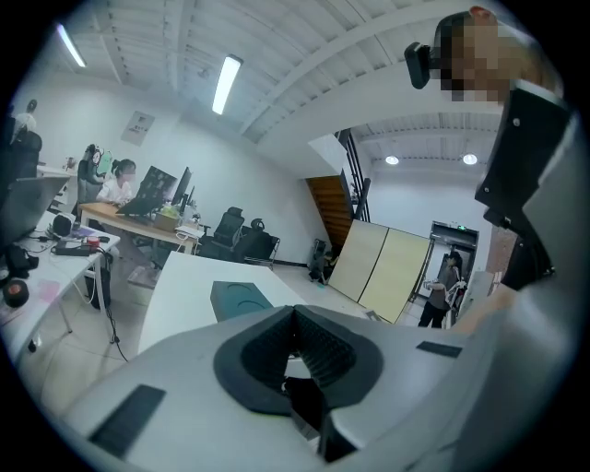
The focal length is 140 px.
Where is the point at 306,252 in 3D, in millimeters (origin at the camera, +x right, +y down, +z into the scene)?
(394, 729, 5871)

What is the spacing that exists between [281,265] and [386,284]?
3.514 metres

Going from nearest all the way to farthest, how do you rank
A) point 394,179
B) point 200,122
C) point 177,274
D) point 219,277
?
point 177,274
point 219,277
point 200,122
point 394,179

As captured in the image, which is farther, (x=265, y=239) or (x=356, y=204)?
(x=356, y=204)

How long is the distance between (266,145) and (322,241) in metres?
4.390

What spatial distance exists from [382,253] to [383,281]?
737 millimetres

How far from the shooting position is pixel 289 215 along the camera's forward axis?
16.174 feet

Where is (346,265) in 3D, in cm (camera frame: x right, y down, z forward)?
(149.3, 94.7, 407.3)

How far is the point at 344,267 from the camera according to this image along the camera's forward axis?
13.498 feet

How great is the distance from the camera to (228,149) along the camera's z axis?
316.7cm

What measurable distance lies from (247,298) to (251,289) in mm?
64

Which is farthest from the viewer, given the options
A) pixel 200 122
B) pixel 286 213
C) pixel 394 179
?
pixel 394 179

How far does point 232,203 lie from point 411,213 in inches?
298.06

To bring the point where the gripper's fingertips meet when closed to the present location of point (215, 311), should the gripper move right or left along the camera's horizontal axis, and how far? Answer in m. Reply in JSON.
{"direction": "left", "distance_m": 0.294}

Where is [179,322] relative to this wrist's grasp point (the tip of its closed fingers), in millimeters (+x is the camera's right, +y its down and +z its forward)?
(-351, 201, 183)

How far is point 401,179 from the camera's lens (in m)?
6.156

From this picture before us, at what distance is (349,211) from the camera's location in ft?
15.234

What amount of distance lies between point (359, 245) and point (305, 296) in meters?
2.116

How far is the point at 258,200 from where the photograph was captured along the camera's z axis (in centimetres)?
407.2

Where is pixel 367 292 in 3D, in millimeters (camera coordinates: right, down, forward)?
(1940, 1601, 3465)

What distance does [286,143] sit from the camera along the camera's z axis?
9.312ft

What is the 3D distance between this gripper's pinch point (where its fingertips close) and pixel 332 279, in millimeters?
4585

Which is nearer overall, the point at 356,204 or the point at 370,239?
the point at 370,239

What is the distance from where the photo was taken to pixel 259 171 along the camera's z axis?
388.1 cm

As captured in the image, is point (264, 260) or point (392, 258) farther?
point (264, 260)

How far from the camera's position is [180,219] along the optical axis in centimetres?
123.1

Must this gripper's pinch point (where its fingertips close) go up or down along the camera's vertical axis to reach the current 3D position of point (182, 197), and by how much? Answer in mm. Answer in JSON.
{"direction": "up", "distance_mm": 540}
